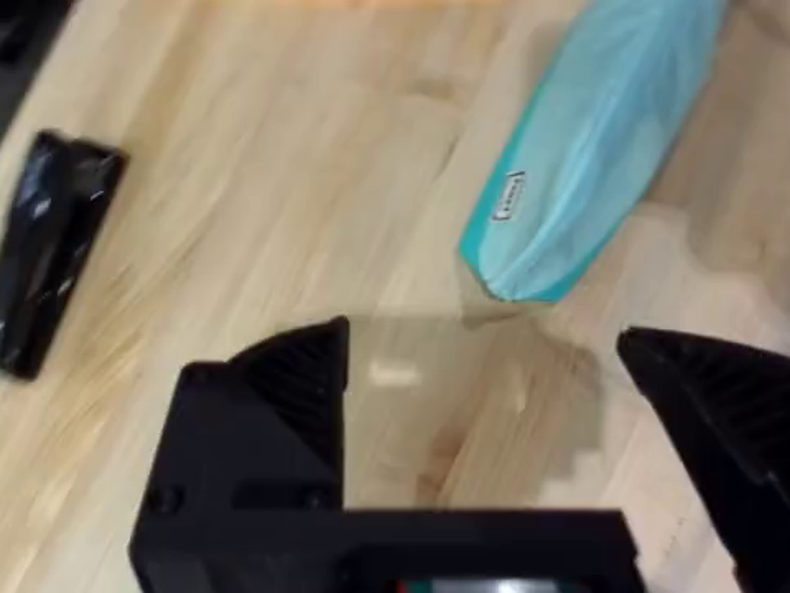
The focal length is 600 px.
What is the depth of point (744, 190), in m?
0.396
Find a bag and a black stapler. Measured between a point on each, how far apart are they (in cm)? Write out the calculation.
Bag: at (594, 140), depth ≈ 32.0 cm
Black stapler: at (50, 247), depth ≈ 41.4 cm
Gap in the image plane ≈ 34.1 cm
Depth gap = 41.4 - 32.0 = 9.4 cm
Straight-line distance = √(gap in the image plane² + depth gap²) = √(34.1² + 9.4²) = 35.4 cm
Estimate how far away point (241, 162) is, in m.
0.439
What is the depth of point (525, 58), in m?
0.425
